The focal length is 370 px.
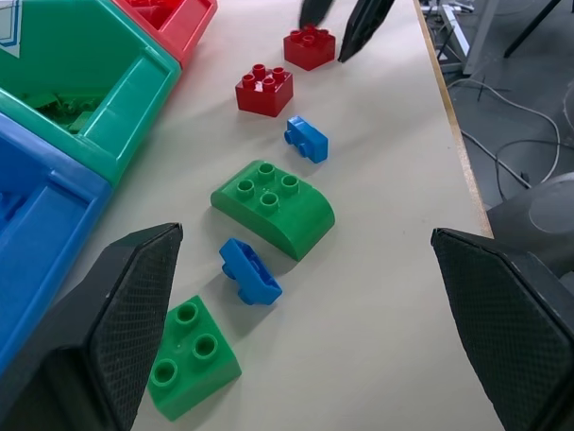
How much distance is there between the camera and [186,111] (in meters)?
0.283

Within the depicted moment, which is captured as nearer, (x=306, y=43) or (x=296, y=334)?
(x=296, y=334)

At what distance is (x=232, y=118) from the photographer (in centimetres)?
27.2

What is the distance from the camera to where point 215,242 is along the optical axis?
7.79 inches

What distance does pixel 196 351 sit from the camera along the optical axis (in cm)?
13.6

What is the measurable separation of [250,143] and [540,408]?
217mm

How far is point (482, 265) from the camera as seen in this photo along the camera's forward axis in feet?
0.261

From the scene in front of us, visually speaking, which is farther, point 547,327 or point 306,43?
point 306,43

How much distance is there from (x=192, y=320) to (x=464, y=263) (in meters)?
0.099

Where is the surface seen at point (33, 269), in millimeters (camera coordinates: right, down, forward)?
(-104, 22, 149)

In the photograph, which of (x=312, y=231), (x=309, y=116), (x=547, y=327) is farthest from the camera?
(x=309, y=116)

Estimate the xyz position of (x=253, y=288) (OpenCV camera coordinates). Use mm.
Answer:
(-15, 32, 163)

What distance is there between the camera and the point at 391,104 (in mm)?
268

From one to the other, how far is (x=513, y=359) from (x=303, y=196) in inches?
5.21

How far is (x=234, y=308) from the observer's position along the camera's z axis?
0.170 m

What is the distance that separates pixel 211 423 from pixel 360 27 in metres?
0.274

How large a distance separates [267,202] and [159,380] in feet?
0.313

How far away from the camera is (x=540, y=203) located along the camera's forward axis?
37.1 centimetres

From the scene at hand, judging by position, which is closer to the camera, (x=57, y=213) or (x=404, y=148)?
(x=57, y=213)

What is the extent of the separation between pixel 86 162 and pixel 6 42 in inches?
5.89

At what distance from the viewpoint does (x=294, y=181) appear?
195 mm

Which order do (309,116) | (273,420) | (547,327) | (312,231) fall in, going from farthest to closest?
(309,116) → (312,231) → (273,420) → (547,327)

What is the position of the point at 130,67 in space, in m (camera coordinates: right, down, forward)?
(-0.101, -0.096, 0.238)
